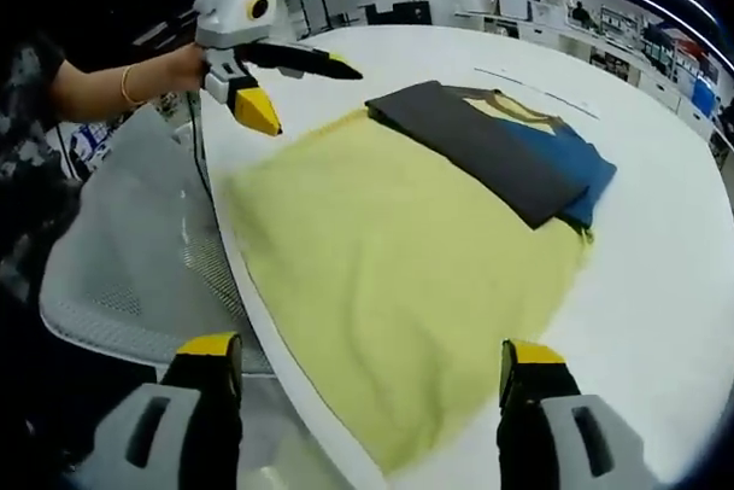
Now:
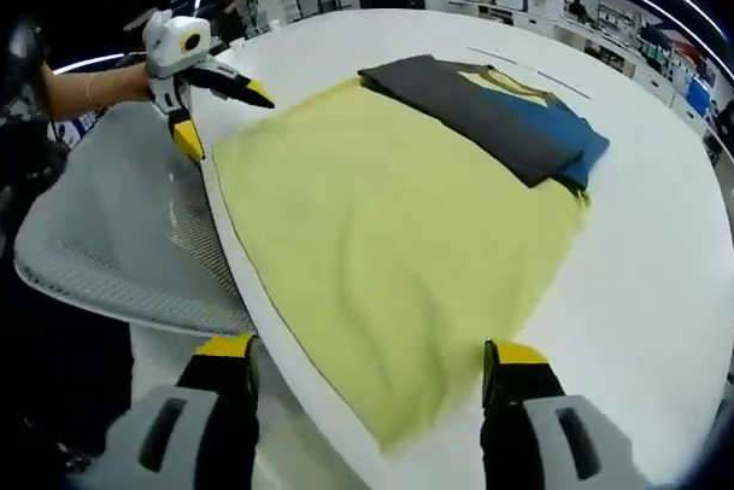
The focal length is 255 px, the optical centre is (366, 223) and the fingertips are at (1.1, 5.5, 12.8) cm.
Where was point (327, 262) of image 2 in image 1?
[333, 302]
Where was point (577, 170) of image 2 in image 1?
[582, 206]
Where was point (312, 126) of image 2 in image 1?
[320, 161]
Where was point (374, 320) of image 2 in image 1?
[377, 359]
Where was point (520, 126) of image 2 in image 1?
[526, 159]
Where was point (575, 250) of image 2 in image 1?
[576, 287]
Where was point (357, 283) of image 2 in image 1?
[362, 321]
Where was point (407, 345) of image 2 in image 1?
[408, 384]
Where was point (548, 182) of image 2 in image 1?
[553, 222]
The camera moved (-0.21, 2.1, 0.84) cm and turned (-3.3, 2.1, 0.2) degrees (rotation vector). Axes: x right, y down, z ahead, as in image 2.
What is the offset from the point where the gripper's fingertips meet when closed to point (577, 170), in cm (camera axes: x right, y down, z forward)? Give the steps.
In image 1: (582, 206)
Lens distortion: too large to triangulate
Estimated depth ≈ 17.2 cm
Right of the camera ≈ 19.5 cm
Down from the camera ≈ -4.9 cm
From the fingertips = (right, down, depth) - fingertips = (19.5, -4.9, 17.2) - (1.1, 5.5, 12.8) = (18.4, -10.4, 4.4) cm
Between the fingers? no
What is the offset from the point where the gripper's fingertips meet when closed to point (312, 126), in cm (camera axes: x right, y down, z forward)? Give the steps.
In image 1: (320, 161)
Lens distortion: too large to triangulate
Estimated depth ≈ 27.8 cm
Right of the camera ≈ -6.3 cm
Down from the camera ≈ -11.4 cm
From the fingertips = (right, down, depth) - fingertips = (-6.3, -11.4, 27.8) - (1.1, 5.5, 12.8) = (-7.4, -16.9, 15.0) cm
Between the fingers? no
